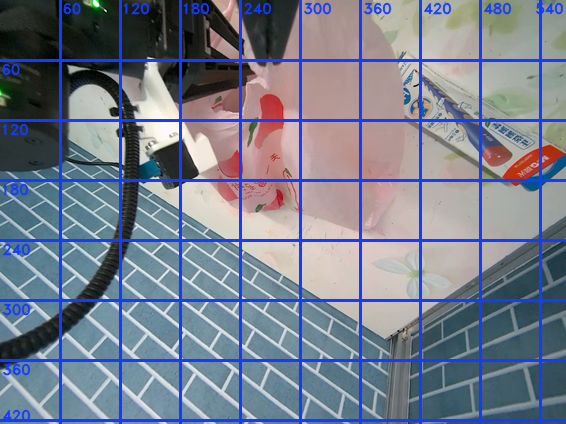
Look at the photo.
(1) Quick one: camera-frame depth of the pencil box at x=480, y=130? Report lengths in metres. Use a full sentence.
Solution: In camera coordinates, the pencil box at x=480, y=130 has a depth of 0.262 metres.
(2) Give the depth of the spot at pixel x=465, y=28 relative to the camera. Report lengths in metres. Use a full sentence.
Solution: The distance from the camera to the spot at pixel x=465, y=28 is 0.230 metres.
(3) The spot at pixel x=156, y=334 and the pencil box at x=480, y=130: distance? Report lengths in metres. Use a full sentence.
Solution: The spot at pixel x=156, y=334 and the pencil box at x=480, y=130 sit about 0.615 metres from each other.
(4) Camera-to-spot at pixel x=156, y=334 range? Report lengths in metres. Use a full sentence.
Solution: The distance from the camera to the spot at pixel x=156, y=334 is 0.493 metres.
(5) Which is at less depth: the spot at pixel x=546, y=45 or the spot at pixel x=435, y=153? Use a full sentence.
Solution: Between the spot at pixel x=546, y=45 and the spot at pixel x=435, y=153, the one more in the foreground is the spot at pixel x=546, y=45.
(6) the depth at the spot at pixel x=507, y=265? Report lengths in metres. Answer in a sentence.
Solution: The distance between the camera and the spot at pixel x=507, y=265 comes out to 0.382 metres.
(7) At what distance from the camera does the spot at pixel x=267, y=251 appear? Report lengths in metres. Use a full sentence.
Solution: The spot at pixel x=267, y=251 lies at roughly 0.595 metres from the camera.
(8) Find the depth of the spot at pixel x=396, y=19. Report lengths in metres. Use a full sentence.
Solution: The camera sees the spot at pixel x=396, y=19 at a depth of 0.246 metres.
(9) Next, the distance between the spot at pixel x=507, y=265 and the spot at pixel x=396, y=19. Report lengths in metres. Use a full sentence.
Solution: Measured in 3D, the distance from the spot at pixel x=507, y=265 to the spot at pixel x=396, y=19 is 0.366 metres.
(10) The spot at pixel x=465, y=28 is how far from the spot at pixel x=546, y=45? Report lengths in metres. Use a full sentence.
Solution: Going straight from the spot at pixel x=546, y=45 to the spot at pixel x=465, y=28 covers 0.067 metres.
